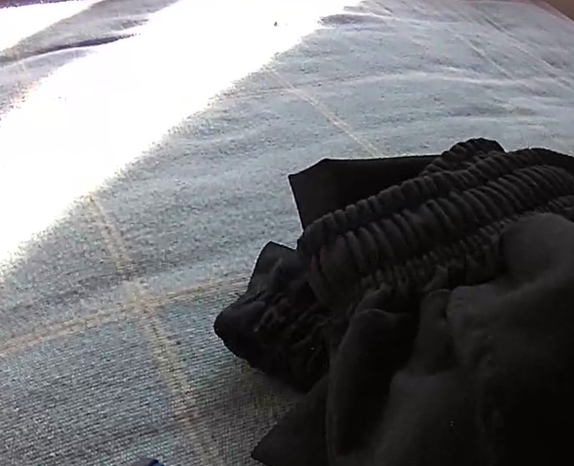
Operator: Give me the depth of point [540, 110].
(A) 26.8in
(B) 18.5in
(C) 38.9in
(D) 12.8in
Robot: (B) 18.5in
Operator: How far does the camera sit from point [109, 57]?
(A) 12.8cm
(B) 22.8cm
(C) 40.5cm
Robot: (C) 40.5cm
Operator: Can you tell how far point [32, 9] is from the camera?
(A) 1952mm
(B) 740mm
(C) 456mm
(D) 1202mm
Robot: (C) 456mm
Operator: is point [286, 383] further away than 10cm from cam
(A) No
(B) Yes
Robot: (B) Yes
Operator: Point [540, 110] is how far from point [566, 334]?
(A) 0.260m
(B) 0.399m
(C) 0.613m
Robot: (B) 0.399m
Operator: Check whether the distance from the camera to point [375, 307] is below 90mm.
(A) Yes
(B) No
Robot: (B) No
